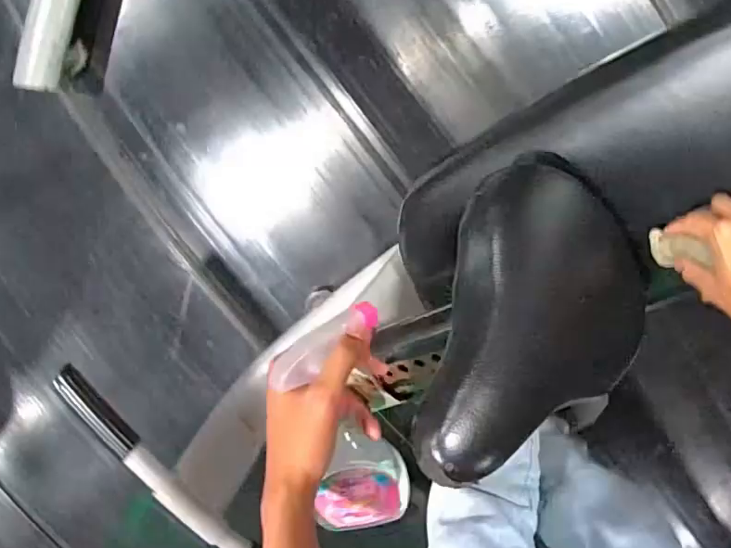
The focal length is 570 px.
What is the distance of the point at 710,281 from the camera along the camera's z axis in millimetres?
393

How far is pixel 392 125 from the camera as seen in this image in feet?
2.818

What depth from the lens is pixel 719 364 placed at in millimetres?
892

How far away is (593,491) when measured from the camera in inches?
25.76

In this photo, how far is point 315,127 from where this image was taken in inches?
34.39

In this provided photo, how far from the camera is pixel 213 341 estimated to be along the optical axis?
102.2 centimetres

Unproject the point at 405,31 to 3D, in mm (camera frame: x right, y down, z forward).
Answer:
(43, -366, 811)

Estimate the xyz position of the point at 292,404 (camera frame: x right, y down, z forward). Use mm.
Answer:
(-50, 84, 370)

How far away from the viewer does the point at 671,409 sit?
940 millimetres

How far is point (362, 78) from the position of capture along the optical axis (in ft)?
2.766

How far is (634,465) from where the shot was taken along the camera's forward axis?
969 mm

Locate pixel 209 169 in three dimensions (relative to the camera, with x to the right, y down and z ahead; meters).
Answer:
(-0.268, -0.173, 0.925)
